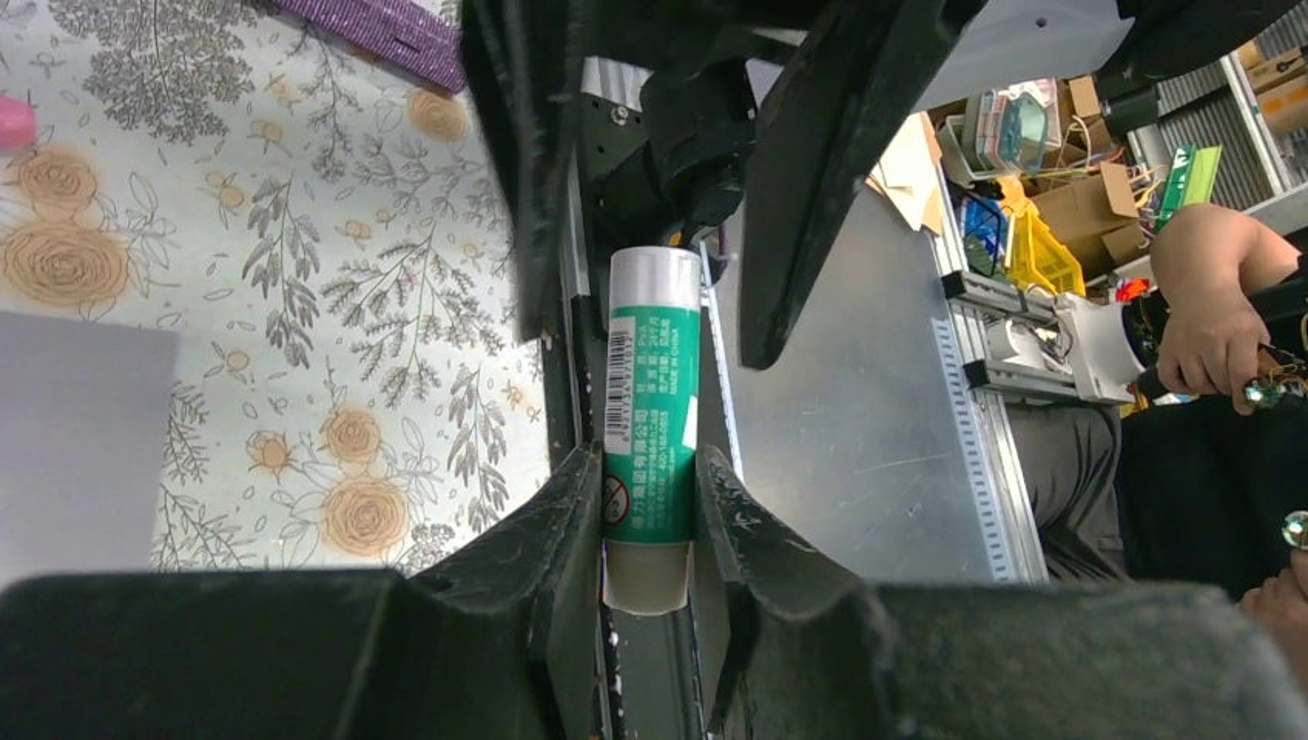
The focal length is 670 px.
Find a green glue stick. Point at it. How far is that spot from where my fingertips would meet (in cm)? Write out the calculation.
Where the fingertips would meet: pixel (647, 460), depth ≈ 14.9 cm
Green glue stick: pixel (651, 384), depth ≈ 13.4 cm
Forward = object depth - fingertip depth = 13.4 - 14.9 = -1.5 cm
Right of the fingertips ≈ 0.1 cm
Down from the fingertips ≈ -1.7 cm
Straight-line distance = √(forward² + right² + down²) = √((-1.5)² + 0.1² + (-1.7)²) = 2.3 cm
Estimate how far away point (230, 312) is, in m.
0.33
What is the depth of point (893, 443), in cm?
63.3
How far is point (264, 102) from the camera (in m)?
0.37
